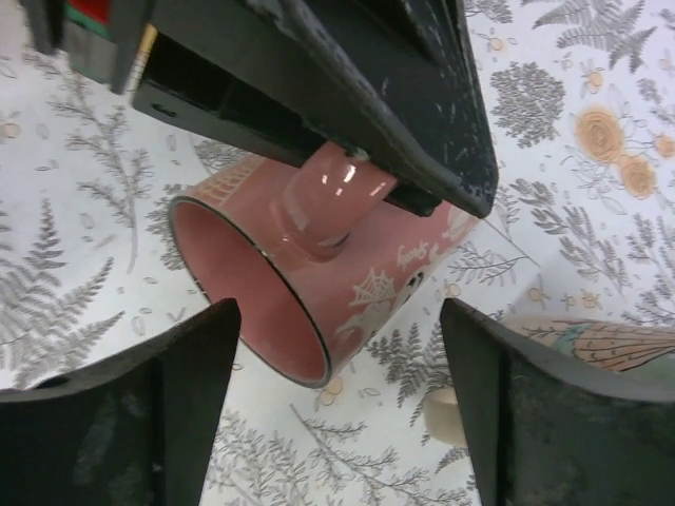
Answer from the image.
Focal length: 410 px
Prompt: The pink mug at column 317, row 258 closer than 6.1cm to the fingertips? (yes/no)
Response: yes

